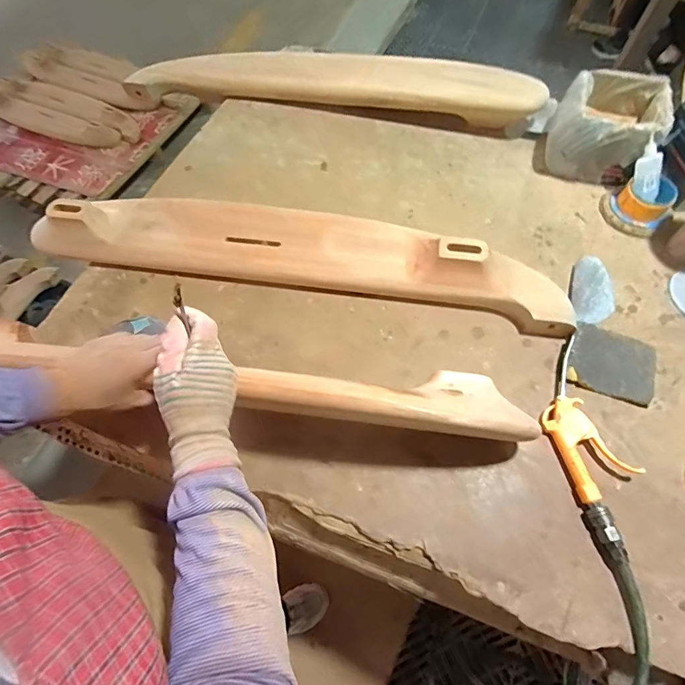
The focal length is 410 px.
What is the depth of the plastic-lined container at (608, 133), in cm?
72.5
